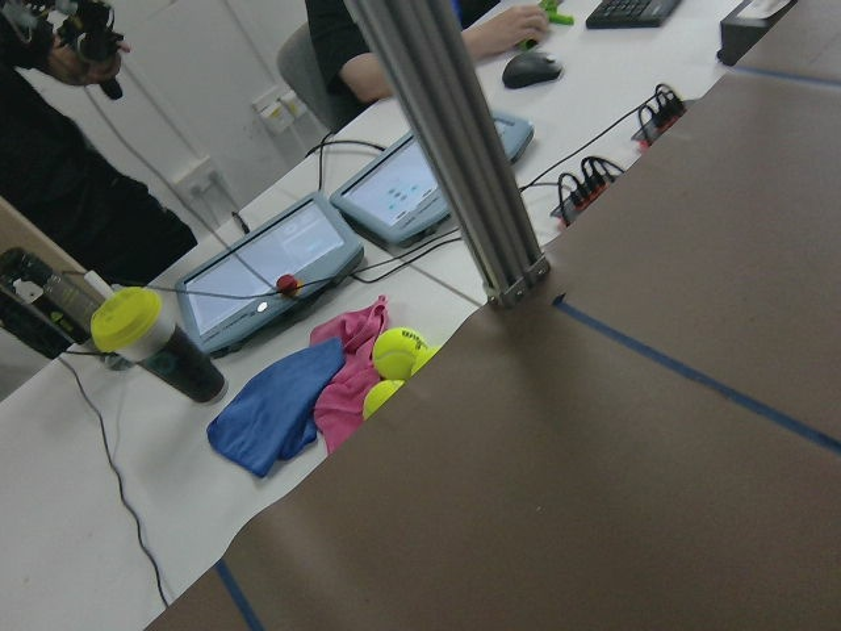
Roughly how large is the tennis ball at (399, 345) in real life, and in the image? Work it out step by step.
True size ~ 6.5 cm
Edge pixels: (382, 376), (409, 328)
Apparent size = sqrt((409 - 382)**2 + (376 - 328)**2) = 55 px
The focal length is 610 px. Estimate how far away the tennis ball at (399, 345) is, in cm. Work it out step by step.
Distance from the camera = focal length * true size / apparent size = 610 * 6.5 / 55 = 72.1 cm
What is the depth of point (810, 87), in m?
0.70
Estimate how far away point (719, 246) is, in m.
0.59
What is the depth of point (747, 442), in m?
0.46
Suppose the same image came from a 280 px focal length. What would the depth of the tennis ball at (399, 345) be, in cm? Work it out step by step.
Distance from the camera = focal length * true size / apparent size = 280 * 6.5 / 55 = 33.1 cm
